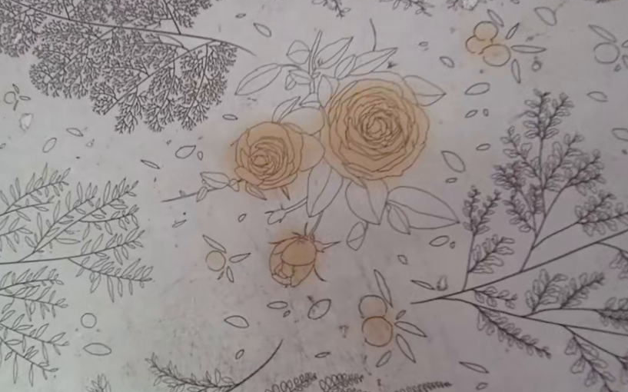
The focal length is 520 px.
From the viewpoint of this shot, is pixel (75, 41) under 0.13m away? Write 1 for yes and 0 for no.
0
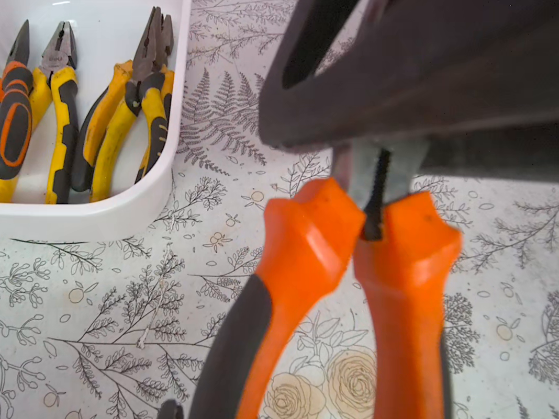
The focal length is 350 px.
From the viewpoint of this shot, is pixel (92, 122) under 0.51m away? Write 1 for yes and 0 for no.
1
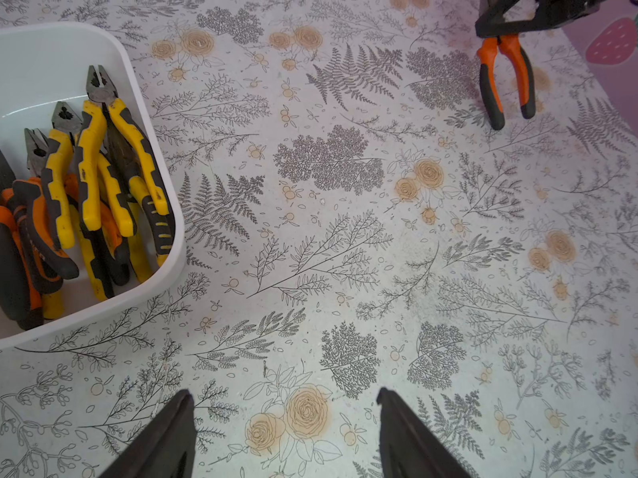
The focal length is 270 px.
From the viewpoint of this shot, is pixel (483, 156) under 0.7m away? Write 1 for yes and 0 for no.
1
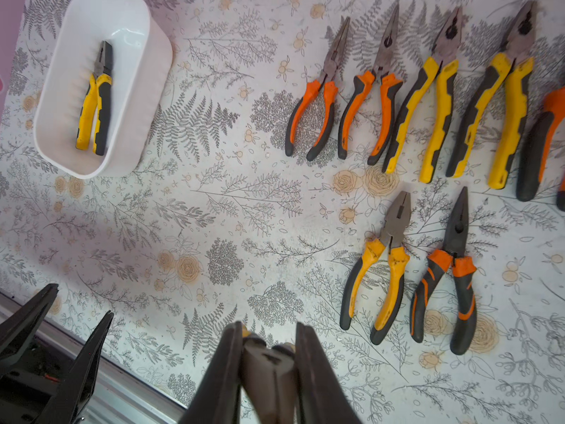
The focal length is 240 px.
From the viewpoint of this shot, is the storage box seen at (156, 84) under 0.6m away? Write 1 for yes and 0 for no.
1
